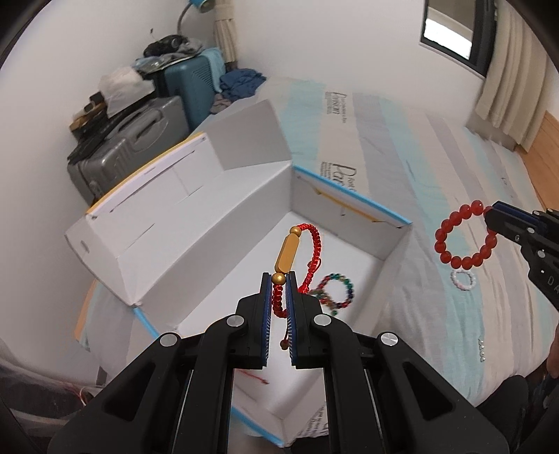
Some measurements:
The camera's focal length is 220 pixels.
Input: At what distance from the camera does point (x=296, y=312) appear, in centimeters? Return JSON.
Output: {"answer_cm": 8.6}
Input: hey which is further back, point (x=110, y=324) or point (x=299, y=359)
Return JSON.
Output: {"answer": "point (x=110, y=324)"}
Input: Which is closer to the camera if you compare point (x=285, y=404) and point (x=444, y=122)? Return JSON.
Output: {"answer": "point (x=285, y=404)"}
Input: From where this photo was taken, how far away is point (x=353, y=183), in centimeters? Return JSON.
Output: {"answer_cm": 52.7}
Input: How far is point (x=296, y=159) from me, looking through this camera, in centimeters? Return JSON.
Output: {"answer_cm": 58.7}
